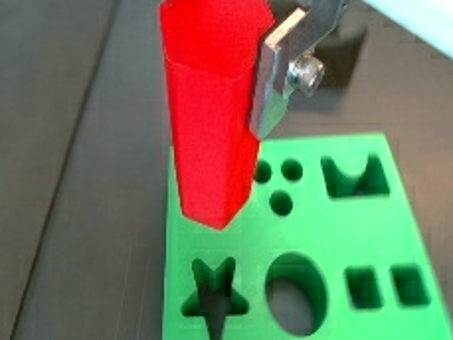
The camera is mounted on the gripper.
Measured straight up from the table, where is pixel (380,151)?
It's 4.8 centimeters up.
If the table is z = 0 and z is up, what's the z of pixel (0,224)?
Its height is 4.0 centimeters.
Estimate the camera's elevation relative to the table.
The camera is at 31.4 centimeters.
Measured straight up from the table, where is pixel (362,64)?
Its height is 0.0 centimeters.
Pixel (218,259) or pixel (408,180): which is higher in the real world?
It's pixel (218,259).
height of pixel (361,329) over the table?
Its height is 4.8 centimeters.
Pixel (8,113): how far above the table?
Its height is 6.6 centimeters.
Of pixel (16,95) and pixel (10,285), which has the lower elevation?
Pixel (10,285) is lower.
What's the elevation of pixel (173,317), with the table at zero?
It's 4.9 centimeters up.
